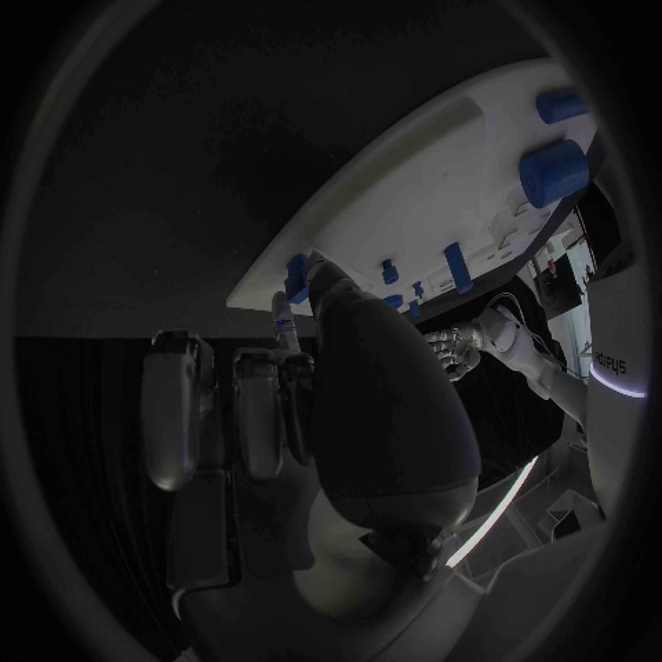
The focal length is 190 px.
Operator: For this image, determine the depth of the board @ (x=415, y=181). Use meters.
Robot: Depth: 0.084 meters.
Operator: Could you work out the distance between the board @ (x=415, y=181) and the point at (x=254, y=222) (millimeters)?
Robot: approx 103 millimeters
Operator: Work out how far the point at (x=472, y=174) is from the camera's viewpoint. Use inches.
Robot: It's about 3.0 inches away.
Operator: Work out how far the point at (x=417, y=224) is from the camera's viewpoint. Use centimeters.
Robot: It's about 11.6 centimeters away.
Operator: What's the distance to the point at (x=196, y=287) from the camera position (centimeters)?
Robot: Maybe 14.6 centimeters.
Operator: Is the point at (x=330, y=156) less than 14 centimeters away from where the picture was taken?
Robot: yes
